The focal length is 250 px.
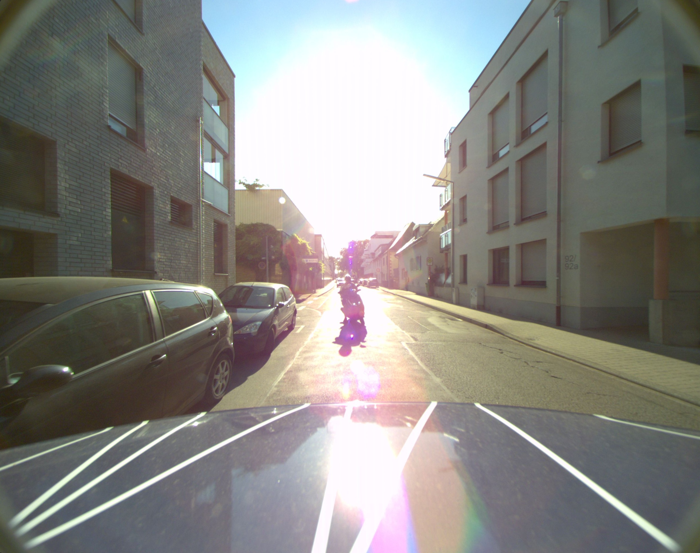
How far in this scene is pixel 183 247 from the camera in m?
7.63

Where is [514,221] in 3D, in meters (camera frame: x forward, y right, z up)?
(9.32, 6.16, 2.17)

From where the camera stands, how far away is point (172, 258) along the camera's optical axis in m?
7.16

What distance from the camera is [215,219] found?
33.0ft

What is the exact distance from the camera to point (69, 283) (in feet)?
14.8

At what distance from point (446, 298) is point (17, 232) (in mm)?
17217

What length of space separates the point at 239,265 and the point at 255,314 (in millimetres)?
16381

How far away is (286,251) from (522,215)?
17.5 m

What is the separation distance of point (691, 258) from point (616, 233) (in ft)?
10.9

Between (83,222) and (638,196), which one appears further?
(638,196)

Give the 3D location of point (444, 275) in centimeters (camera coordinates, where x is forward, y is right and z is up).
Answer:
(1799, 681, 29)

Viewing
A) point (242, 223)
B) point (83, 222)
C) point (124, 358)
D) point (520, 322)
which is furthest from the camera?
point (242, 223)

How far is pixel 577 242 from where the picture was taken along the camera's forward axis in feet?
22.3

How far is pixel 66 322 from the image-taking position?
1.69m

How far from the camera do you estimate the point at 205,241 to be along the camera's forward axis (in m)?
9.32

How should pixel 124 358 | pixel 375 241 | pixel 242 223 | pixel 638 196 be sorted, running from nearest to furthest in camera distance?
1. pixel 124 358
2. pixel 638 196
3. pixel 242 223
4. pixel 375 241

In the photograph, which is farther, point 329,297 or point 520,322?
point 329,297

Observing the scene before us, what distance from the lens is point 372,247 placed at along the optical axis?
237ft

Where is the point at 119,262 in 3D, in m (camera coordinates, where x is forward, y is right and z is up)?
(5.72, -5.39, 0.39)

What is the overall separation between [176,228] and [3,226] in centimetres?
409

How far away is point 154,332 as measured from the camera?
2272 millimetres

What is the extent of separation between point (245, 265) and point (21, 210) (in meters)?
17.1

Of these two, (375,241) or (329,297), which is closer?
(329,297)
